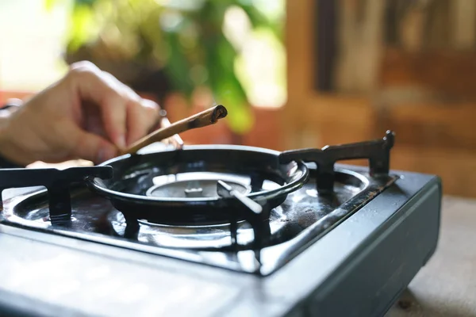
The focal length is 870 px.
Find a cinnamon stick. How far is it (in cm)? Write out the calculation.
Location: (180, 127)
Opposite edges: (120, 151), (226, 109)
Size in pixels = √((226 − 120)² + (151 − 109)²) = 114 px
Real size ≈ 6.7 cm
Depth = focal length × real size ÷ size in pixels = 870 × 6.7 ÷ 114 = 51.1 cm
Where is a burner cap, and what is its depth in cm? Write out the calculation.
Location: (193, 189)
Opposite edges: (146, 192), (249, 187)
Size in pixels = √((249 − 146)² + (192 − 187)²) = 103 px
Real size ≈ 6.2 cm
Depth = focal length × real size ÷ size in pixels = 870 × 6.2 ÷ 103 = 52.4 cm
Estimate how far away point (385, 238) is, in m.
0.45
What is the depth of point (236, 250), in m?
0.43
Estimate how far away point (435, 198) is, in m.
0.53
